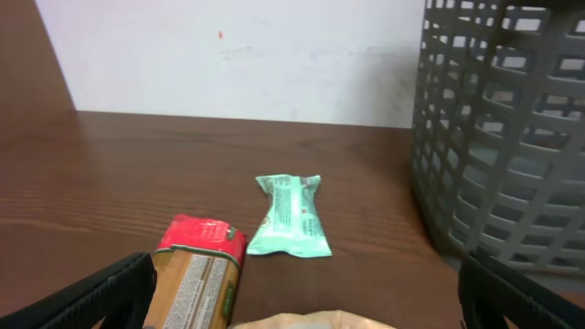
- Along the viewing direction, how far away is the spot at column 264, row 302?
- approx. 0.268 meters
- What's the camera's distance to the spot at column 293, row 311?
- approx. 0.262 meters
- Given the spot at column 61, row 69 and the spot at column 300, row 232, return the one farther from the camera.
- the spot at column 61, row 69
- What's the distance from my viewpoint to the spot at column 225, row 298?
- approx. 0.249 meters
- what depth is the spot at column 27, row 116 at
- approx. 0.574 meters
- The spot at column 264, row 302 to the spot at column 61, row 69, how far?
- approx. 0.685 meters
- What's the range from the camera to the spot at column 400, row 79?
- approx. 0.557 meters
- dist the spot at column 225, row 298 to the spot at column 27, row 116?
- approx. 0.602 meters
